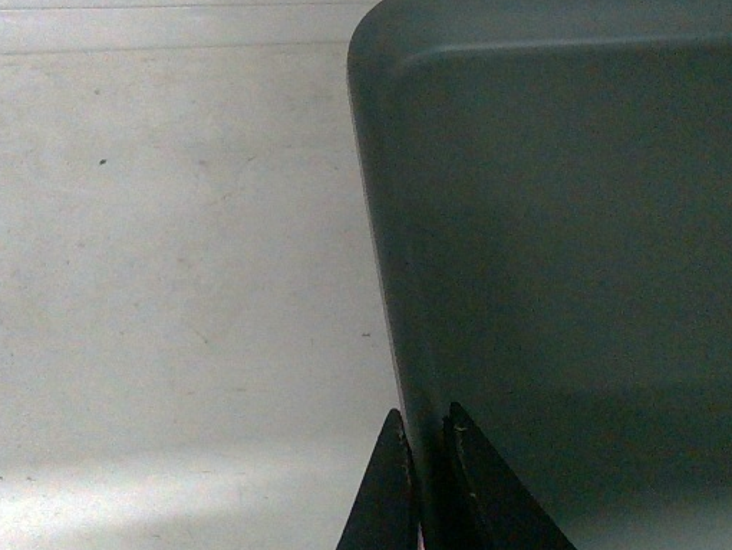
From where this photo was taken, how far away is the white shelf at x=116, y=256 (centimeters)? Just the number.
22
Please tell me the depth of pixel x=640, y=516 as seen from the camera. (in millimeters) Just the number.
97
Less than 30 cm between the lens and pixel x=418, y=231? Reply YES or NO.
YES.
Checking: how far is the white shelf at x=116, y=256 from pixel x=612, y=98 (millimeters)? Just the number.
178
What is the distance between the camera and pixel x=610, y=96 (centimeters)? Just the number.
16
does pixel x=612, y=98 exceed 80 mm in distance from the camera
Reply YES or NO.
YES.
